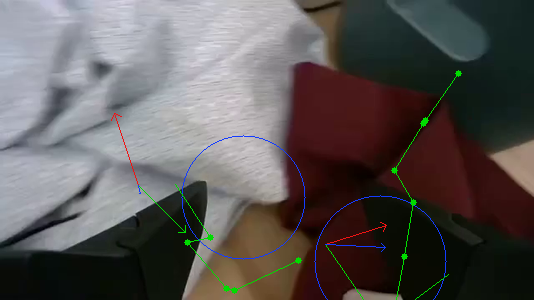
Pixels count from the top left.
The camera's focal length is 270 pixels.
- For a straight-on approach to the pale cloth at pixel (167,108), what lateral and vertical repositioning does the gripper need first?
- Approximately 5.8 centimetres left and 2.9 centimetres up.
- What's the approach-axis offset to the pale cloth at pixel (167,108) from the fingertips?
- 3.4 centimetres ahead.
